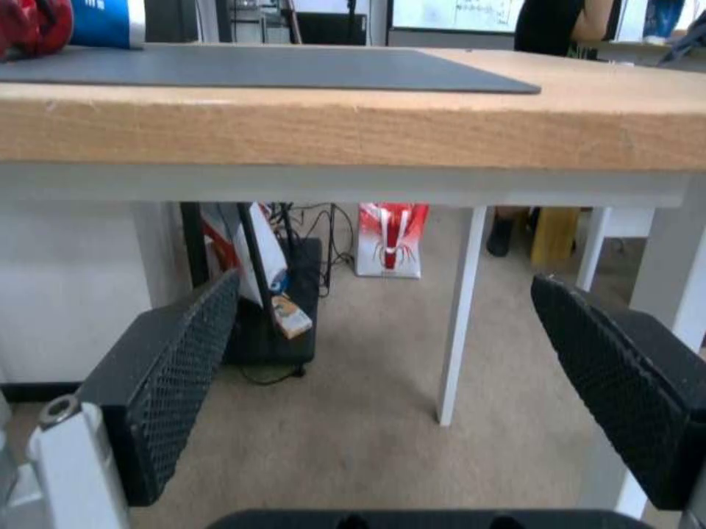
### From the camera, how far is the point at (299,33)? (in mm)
2542

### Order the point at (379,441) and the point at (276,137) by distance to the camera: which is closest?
point at (276,137)

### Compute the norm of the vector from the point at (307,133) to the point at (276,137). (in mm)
13

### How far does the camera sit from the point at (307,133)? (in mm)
148

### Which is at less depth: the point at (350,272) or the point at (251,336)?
point at (251,336)

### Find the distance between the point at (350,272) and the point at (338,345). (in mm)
414

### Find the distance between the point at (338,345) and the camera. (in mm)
1246

